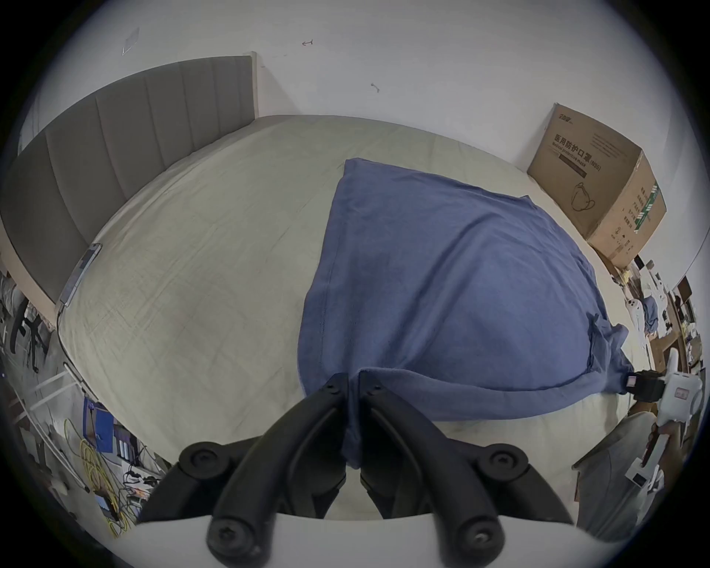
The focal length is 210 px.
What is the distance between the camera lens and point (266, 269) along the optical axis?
21.5 centimetres

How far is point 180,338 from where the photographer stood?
15.4cm

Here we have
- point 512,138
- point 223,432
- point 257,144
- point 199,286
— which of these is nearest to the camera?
point 223,432

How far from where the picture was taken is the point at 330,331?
0.589 ft

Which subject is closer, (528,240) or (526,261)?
(526,261)

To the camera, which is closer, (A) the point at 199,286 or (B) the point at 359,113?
(A) the point at 199,286

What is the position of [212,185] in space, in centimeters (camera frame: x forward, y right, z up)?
(31.8, -27.8, 19.4)

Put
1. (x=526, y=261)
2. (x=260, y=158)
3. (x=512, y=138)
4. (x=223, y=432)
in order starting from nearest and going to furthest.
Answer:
(x=223, y=432), (x=526, y=261), (x=260, y=158), (x=512, y=138)

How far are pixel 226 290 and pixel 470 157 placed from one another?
2.838 ft

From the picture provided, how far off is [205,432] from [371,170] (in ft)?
1.528

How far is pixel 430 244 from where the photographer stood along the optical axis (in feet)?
0.878

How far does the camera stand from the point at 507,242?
0.979 ft

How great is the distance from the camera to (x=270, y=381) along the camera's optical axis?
149 millimetres

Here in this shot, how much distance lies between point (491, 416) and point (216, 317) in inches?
10.87

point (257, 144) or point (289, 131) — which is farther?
point (289, 131)

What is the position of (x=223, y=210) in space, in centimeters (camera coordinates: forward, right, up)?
(27.1, -20.4, 11.4)

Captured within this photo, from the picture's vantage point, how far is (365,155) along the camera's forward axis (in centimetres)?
44.0

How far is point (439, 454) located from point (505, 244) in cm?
35.6

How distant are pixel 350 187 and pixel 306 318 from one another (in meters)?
0.248

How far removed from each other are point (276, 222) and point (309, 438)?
26.2 centimetres

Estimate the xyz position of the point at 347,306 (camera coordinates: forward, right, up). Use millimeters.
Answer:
(197, -8, -20)

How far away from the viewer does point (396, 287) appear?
21.6cm

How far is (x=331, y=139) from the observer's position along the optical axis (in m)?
0.504
